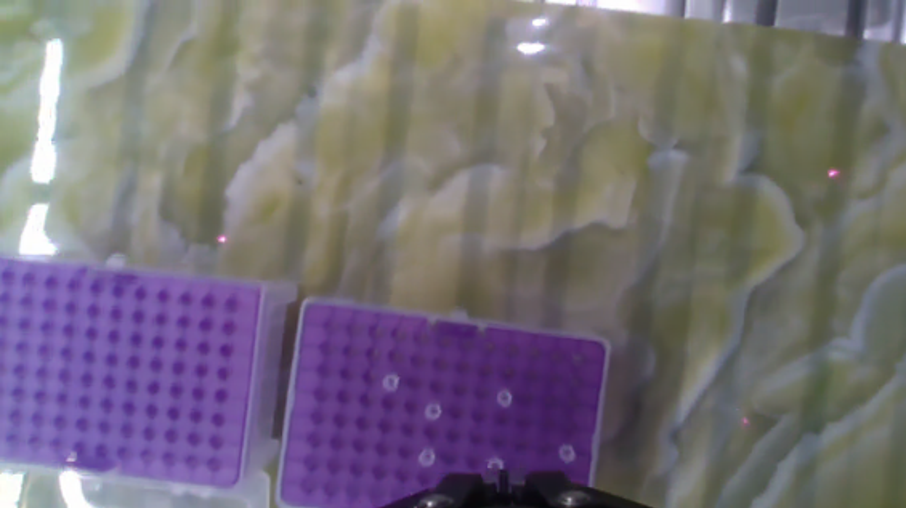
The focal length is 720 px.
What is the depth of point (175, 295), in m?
0.284
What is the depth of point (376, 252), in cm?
32.7
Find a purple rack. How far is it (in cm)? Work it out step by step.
Location: (428, 398)
Endpoints: (289, 401), (596, 439)
Size in pixels = sqrt((596 - 289)^2 + (439 - 401)^2) = 309 px
True size ≈ 12.0 cm
Distance from the camera = focal length * true size / size in pixels = 720 * 12.0 / 309 = 28.0 cm
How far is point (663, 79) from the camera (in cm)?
32.2
